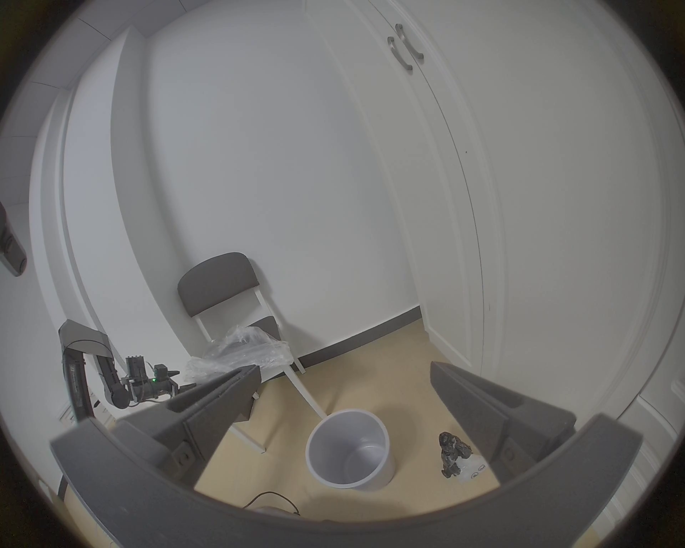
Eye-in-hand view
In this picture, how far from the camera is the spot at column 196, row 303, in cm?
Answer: 71.8
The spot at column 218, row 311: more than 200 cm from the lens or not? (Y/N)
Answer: N
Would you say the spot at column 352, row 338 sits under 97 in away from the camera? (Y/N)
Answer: Y
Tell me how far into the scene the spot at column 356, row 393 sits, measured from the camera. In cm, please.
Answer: 77.4
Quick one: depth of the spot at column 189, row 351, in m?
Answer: 0.642
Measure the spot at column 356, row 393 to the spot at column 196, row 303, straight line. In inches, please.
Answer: 33.7
